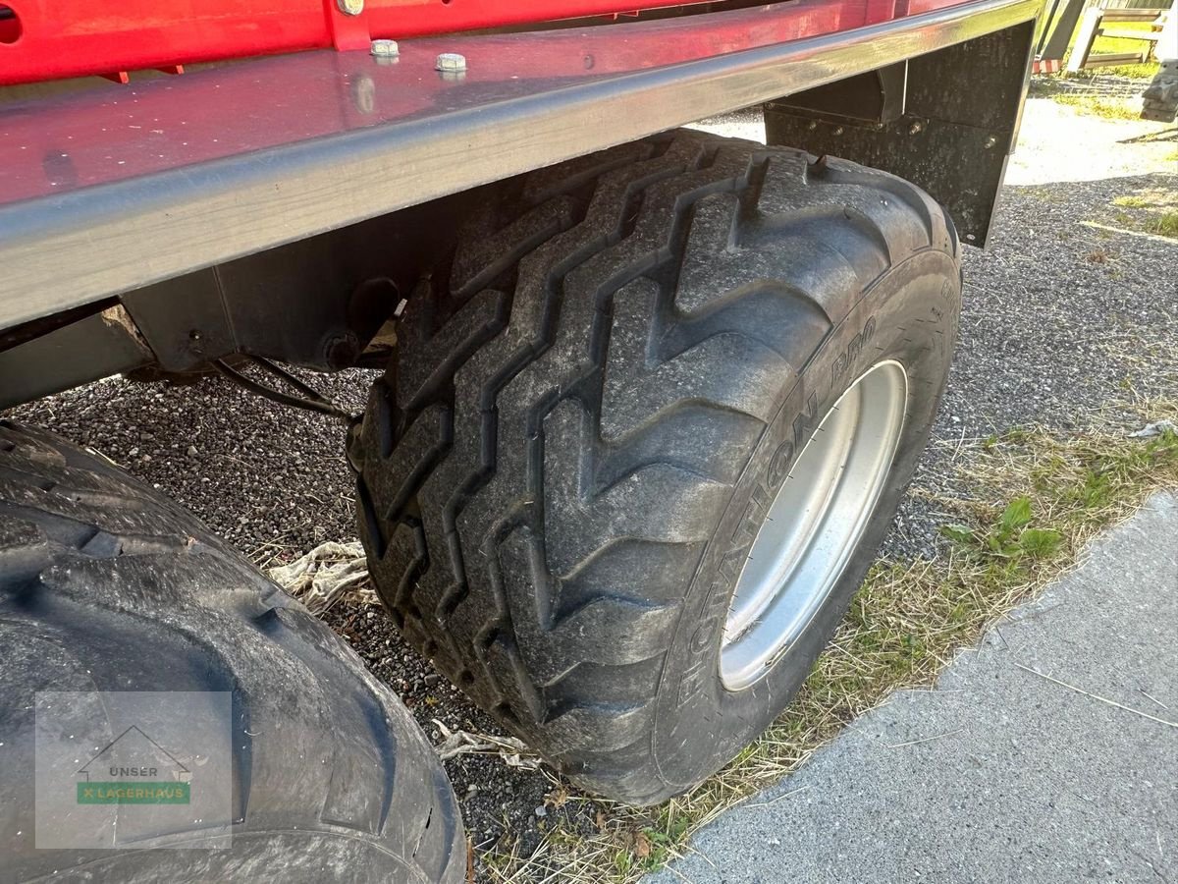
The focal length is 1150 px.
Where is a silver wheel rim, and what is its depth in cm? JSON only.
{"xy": [814, 524], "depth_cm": 212.6}
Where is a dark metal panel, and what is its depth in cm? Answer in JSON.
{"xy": [937, 126], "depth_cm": 215.9}
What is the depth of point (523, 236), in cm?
151.9
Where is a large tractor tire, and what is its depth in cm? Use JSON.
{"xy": [658, 443], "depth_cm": 142.7}
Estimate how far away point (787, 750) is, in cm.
202.4
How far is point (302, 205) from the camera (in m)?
1.028
